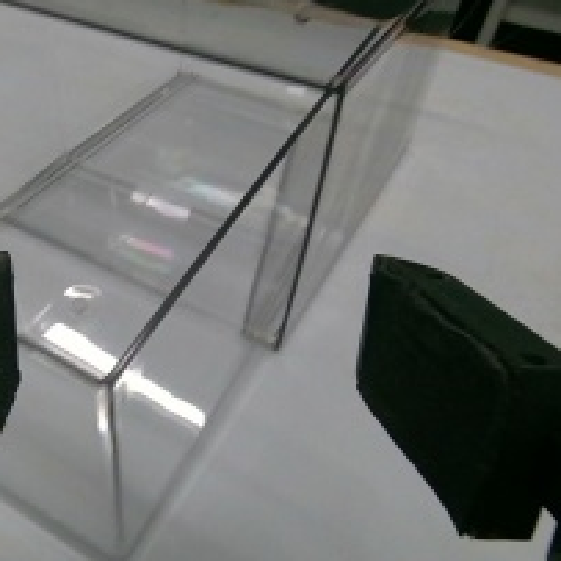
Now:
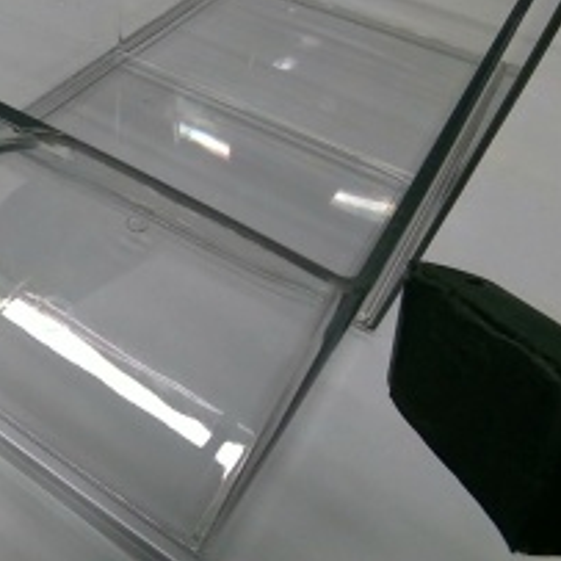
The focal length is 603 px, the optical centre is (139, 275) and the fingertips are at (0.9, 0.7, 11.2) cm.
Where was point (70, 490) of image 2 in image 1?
[26, 503]
